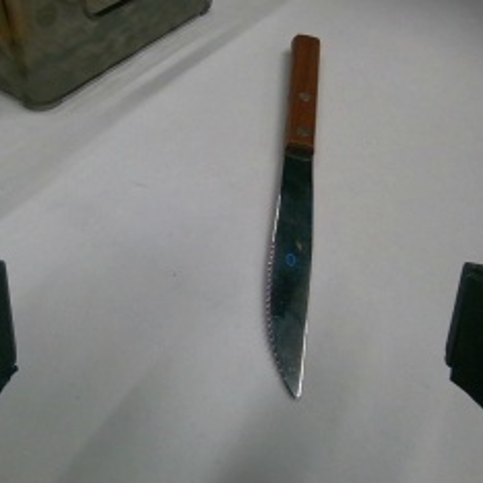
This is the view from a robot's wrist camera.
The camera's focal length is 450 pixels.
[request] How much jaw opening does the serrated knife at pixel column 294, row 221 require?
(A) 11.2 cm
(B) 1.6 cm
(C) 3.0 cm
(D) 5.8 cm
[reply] (B) 1.6 cm
